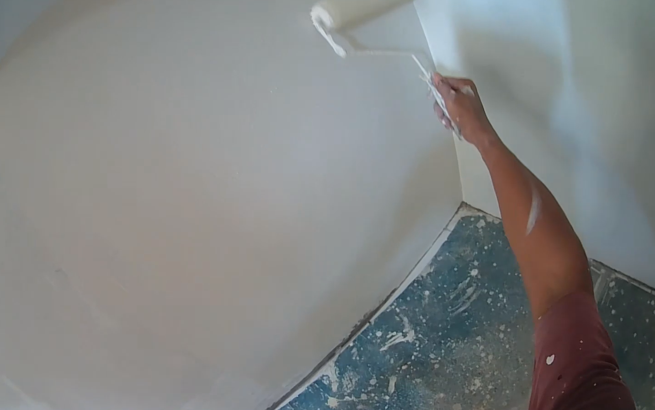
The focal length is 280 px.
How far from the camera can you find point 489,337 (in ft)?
1.85

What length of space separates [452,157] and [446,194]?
0.11m

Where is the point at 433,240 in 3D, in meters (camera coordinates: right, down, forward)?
(0.333, 0.113, 0.840)

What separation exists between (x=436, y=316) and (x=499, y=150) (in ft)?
1.66

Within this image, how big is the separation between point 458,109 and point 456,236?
1.753ft

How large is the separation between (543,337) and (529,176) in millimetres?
220

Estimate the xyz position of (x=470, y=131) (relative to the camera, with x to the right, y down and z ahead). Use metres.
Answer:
(0.228, -0.115, 0.396)

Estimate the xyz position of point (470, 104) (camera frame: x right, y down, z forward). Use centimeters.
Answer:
(22.5, -15.6, 38.1)

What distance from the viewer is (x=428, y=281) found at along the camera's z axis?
763 millimetres

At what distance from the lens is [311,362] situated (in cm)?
68.7

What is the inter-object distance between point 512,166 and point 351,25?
0.34m

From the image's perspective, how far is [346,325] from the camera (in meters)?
0.72

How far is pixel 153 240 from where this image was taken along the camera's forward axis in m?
0.38

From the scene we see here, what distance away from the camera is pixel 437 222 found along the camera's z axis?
0.82 meters

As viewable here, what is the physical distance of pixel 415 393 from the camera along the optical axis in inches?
22.21

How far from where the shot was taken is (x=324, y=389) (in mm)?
664

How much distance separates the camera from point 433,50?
552mm

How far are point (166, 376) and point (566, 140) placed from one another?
100.7 cm
